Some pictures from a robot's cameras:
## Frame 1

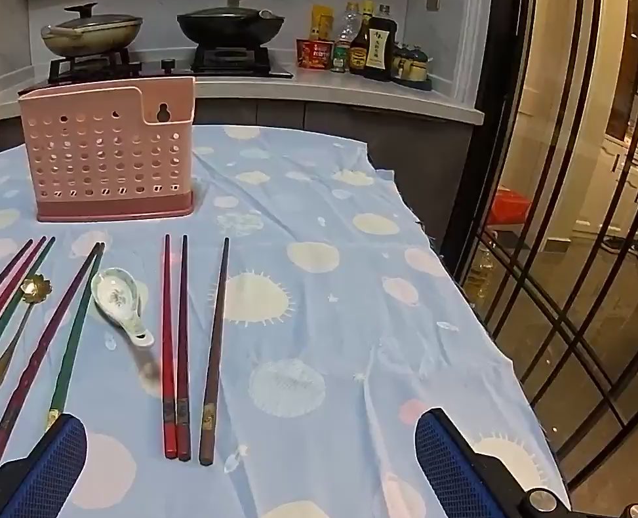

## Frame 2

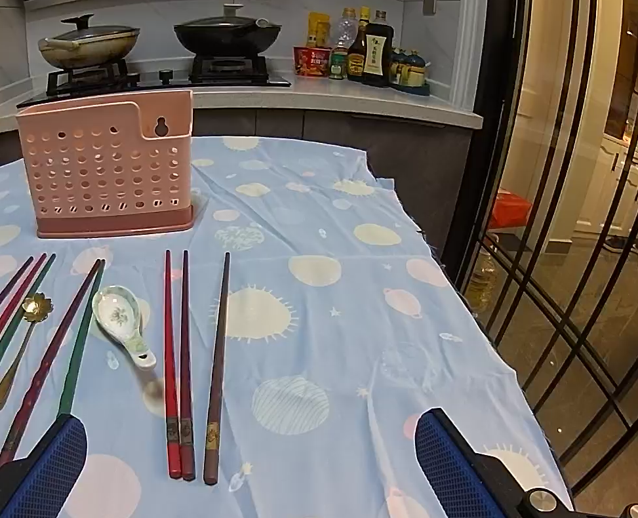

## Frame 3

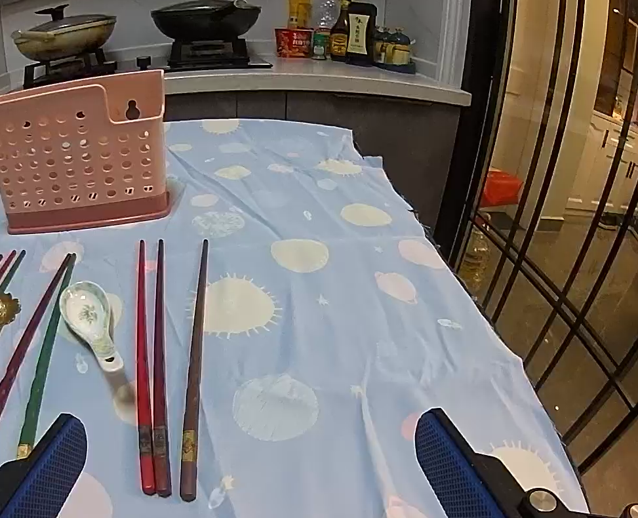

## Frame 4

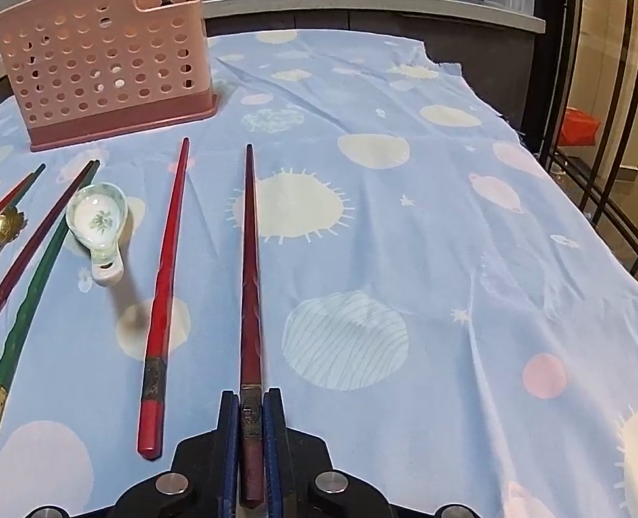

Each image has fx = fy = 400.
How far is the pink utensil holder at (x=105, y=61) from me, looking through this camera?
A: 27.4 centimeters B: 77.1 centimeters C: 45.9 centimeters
A
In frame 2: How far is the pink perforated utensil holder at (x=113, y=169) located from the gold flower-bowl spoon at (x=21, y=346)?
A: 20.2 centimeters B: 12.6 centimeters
A
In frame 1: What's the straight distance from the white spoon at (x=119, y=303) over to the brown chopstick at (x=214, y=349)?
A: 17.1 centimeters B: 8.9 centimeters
B
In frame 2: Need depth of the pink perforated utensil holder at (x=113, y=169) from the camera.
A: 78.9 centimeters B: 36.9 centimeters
B
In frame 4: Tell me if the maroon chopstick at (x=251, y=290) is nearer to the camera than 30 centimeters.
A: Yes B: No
A
